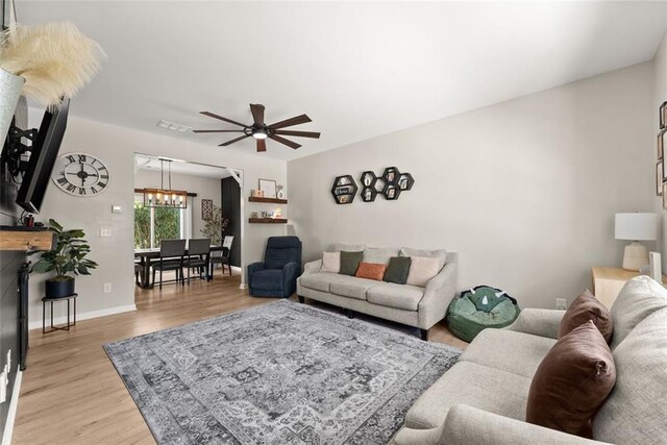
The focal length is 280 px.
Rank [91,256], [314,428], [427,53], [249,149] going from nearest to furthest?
[314,428] < [427,53] < [91,256] < [249,149]

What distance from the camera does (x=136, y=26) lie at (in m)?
1.97

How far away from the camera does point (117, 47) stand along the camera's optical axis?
217 cm

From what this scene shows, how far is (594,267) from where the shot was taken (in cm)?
266

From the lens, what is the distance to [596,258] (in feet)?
8.99

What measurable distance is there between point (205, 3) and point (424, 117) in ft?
9.16

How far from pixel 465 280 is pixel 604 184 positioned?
1.69 m

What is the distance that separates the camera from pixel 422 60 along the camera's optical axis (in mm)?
2406

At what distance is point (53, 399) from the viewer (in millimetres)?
1938

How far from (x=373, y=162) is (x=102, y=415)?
4.09m

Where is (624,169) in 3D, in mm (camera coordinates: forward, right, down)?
(2602, 2724, -497)

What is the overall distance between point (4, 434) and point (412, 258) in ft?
11.7

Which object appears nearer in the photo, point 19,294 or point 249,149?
point 19,294

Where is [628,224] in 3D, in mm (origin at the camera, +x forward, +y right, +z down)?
(2271, 2413, 17)

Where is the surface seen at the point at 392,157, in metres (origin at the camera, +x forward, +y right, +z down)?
(4.27, 0.90, -0.99)

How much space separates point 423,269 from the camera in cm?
343

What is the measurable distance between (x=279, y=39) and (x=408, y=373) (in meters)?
2.78

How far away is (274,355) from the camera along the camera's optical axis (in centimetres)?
249

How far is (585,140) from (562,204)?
0.66 m

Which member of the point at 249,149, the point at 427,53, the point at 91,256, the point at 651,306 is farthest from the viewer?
the point at 249,149

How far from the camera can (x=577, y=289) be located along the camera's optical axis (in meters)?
2.85

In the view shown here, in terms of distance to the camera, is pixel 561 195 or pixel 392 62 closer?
pixel 392 62

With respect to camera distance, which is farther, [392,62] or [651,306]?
[392,62]
